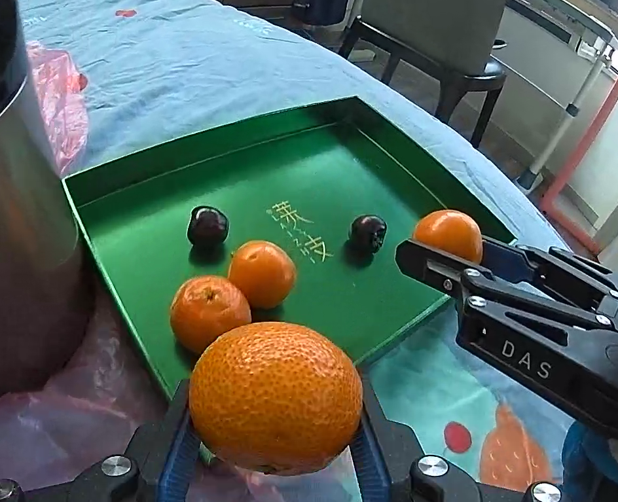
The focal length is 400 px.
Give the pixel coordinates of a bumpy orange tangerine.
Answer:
(275, 394)

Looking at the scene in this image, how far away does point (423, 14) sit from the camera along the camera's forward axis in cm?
94.7

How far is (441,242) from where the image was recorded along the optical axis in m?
0.199

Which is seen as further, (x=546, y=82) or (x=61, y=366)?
(x=546, y=82)

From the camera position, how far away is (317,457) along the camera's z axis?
8.6 cm

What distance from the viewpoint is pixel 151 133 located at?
342 mm

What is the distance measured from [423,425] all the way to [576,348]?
0.458 ft

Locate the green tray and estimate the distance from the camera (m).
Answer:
[150,184], 0.301 m

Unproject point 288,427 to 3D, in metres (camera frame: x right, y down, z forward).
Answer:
(-0.004, 0.038, 0.082)

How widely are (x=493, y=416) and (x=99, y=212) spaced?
1.053 ft

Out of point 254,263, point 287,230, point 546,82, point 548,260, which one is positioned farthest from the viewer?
point 546,82

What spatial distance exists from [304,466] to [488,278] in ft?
0.390

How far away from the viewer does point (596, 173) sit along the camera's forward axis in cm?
147.9

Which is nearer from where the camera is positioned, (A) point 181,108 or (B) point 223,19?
(A) point 181,108

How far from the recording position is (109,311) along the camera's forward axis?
226 mm

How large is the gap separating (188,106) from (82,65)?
0.612 feet

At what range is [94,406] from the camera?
176mm

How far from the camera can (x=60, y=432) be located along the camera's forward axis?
0.539 ft

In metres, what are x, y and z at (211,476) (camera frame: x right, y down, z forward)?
(-0.048, 0.115, 0.178)
